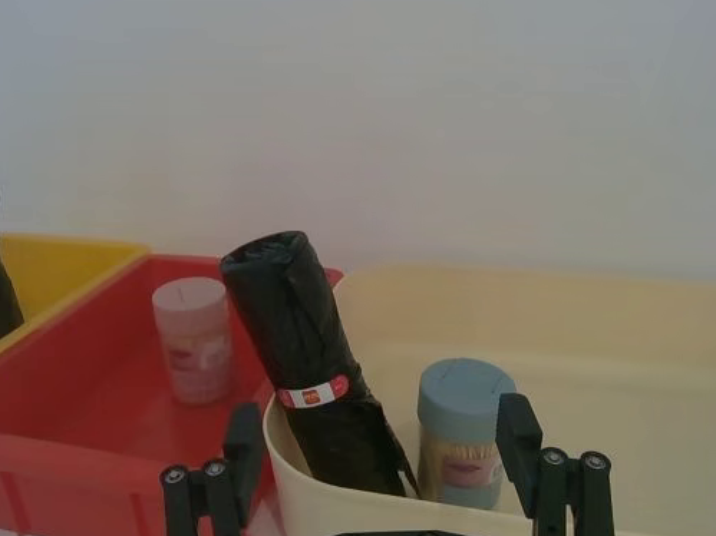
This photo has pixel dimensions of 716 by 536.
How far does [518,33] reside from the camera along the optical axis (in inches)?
15.44

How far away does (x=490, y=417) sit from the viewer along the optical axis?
259 millimetres

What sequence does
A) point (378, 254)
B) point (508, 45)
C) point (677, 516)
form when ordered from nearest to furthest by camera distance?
1. point (677, 516)
2. point (508, 45)
3. point (378, 254)

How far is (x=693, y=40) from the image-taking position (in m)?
0.37

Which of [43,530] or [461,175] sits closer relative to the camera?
[43,530]

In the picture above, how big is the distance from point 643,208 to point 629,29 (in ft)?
0.41

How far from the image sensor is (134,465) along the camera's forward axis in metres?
0.26

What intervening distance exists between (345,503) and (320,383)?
75mm

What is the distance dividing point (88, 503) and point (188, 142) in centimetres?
31.8

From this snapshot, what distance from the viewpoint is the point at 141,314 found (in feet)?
1.45

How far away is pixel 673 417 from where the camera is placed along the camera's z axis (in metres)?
0.36

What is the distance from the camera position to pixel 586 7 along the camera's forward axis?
0.37 m

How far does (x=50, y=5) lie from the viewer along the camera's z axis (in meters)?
0.47

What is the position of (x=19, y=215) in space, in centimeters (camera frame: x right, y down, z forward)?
(-34.4, -5.3, 56.6)

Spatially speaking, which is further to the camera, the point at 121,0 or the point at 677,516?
the point at 121,0

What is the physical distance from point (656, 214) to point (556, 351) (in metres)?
0.13

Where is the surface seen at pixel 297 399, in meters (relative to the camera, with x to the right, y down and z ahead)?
(-0.028, 0.062, 0.265)

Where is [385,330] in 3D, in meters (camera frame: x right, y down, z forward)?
(0.020, 0.047, 0.423)

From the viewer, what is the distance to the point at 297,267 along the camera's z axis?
0.811ft

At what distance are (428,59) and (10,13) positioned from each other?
0.36 m

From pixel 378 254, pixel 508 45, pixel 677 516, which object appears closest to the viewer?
pixel 677 516

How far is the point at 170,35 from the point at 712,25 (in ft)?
1.29

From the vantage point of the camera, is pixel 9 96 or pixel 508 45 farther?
pixel 9 96
